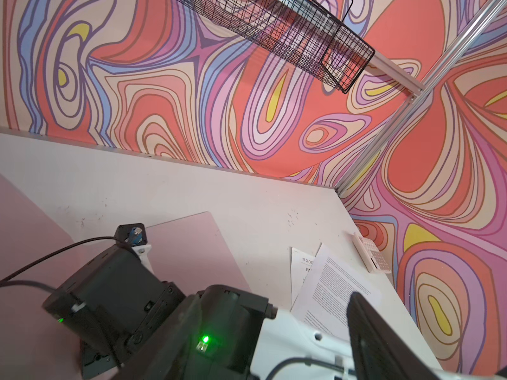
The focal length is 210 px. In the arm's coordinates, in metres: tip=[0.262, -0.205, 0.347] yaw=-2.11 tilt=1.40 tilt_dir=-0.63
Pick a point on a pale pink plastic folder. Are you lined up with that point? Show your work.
Pale pink plastic folder: pixel (191, 259)
Where the gripper would land, going straight down: (208, 367)
Offset right in the image ≈ -0.011 m
Offset up in the image ≈ 0.221 m
Image right, in the arm's axes = (cos(yaw), sin(yaw)) = (cos(-2.11), sin(-2.11)) = (-0.513, -0.858)
Image up, in the arm's axes = (-sin(yaw), cos(yaw)) = (0.858, -0.513)
Move = offset right * image right + offset up * image up = -0.011 * (-0.513, -0.858) + 0.221 * (0.858, -0.513) = (0.195, -0.104) m
Goal = tip + move = (0.262, -0.205) + (0.195, -0.104) = (0.457, -0.309) m
Distance to move = sqrt(0.195^2 + (-0.104)^2) = 0.221 m
Lined up (within 0.02 m)? 0.221 >= 0.02, so no
